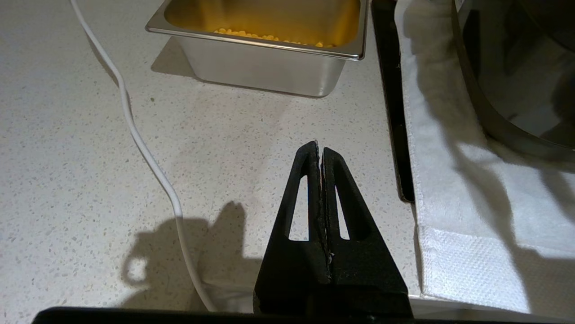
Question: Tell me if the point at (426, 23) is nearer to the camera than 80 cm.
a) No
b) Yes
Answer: b

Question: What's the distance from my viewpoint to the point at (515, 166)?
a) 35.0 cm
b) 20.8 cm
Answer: a

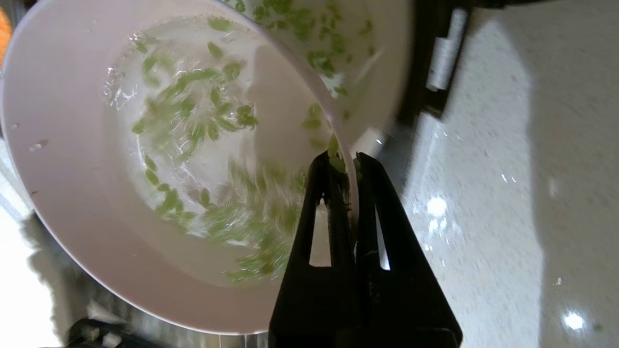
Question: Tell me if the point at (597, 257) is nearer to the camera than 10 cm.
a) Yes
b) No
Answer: b

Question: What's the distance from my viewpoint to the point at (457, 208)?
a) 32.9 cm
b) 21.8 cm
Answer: a

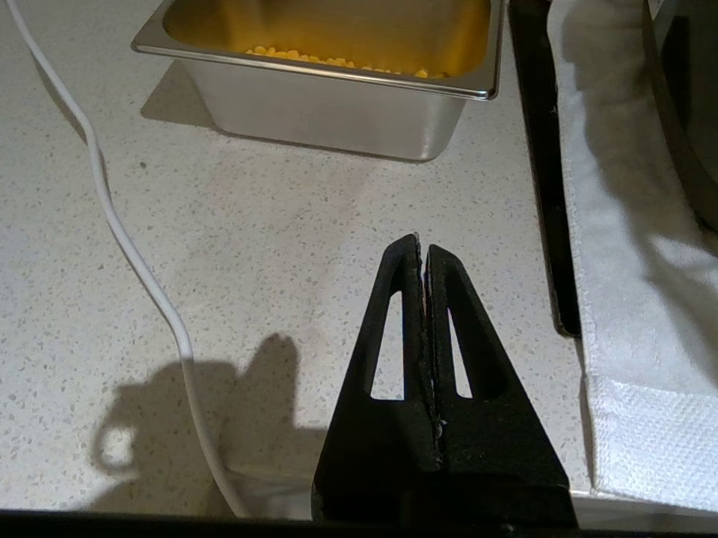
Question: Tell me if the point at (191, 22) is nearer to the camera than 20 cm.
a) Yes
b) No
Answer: b

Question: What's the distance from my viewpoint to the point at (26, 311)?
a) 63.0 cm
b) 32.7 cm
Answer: b

